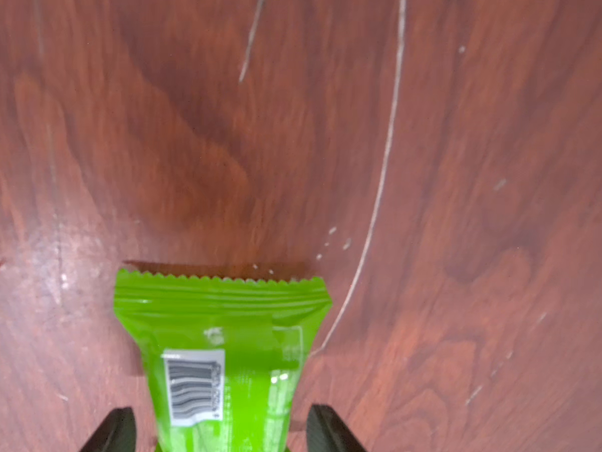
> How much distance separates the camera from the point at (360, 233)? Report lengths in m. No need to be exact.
~0.09 meters
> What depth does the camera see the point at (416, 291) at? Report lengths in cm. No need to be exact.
~10 centimeters
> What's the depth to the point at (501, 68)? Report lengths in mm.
~82 millimeters
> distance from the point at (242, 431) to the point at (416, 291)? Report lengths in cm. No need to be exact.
~6 centimeters
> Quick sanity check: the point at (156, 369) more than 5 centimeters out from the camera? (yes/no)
yes
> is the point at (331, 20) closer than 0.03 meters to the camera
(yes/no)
no
